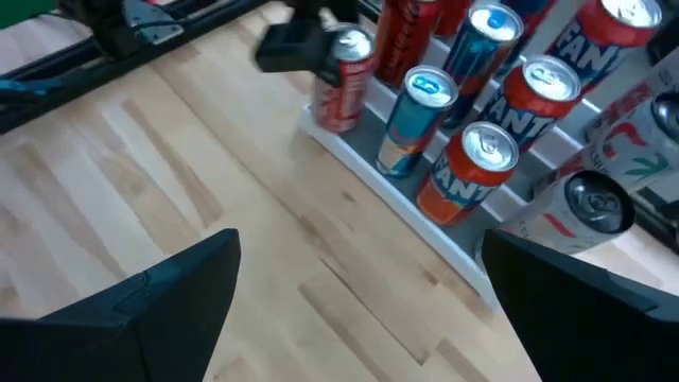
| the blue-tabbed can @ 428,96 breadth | 0.047 m |
